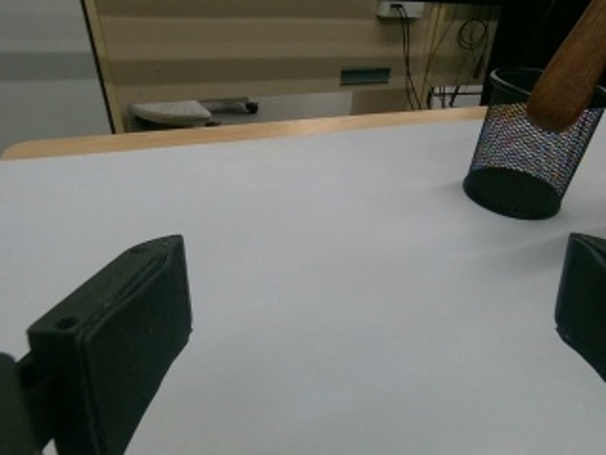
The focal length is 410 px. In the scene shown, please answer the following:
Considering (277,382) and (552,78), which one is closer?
(277,382)

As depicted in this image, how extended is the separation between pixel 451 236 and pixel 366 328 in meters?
0.118

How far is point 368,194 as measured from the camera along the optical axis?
34.2 cm

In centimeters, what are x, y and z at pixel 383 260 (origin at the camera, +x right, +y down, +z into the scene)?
(5.4, 2.2, 26.9)

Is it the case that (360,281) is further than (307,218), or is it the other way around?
(307,218)

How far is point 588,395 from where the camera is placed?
0.190m

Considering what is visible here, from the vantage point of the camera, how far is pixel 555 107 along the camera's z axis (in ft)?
0.749

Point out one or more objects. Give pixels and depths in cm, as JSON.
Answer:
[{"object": "cup", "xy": [523, 150], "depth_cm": 29.6}]

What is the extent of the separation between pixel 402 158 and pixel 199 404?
30.4 centimetres

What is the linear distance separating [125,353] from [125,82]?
4.598ft

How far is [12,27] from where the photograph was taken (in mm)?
1087

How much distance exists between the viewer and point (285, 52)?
4.627 ft

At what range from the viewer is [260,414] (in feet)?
0.587

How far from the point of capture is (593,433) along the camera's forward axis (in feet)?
0.573

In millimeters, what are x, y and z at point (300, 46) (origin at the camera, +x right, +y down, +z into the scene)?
(-8, -626, 1415)

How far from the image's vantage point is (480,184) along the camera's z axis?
0.333 metres

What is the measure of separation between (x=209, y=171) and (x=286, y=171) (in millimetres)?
67

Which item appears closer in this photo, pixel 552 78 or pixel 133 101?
pixel 552 78
